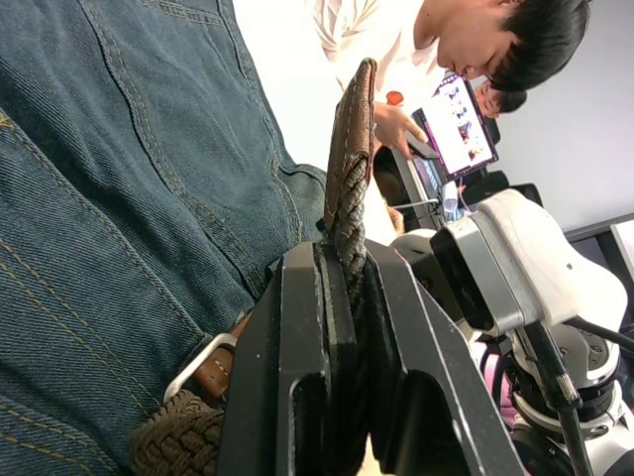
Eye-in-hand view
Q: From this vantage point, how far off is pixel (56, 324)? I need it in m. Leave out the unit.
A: 0.140
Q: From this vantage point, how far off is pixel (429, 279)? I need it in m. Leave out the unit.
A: 0.176
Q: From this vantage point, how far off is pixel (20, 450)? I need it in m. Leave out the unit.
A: 0.119
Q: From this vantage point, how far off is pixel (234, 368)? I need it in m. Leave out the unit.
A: 0.060
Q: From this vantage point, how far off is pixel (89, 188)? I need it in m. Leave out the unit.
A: 0.165
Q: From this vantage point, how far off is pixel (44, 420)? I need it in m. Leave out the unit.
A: 0.126
